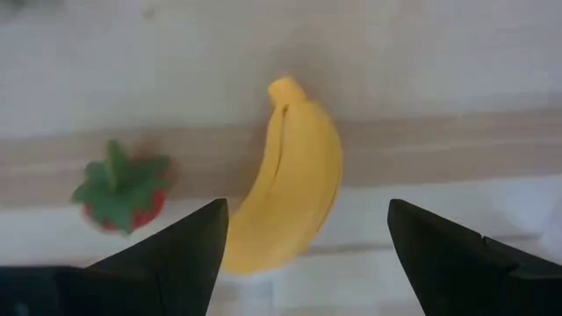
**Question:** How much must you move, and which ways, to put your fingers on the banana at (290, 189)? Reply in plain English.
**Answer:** 8 mm to the left, 6 mm up and 3 mm forward in the hand's frame.

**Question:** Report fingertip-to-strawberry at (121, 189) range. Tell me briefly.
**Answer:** My estimate: 74 mm.

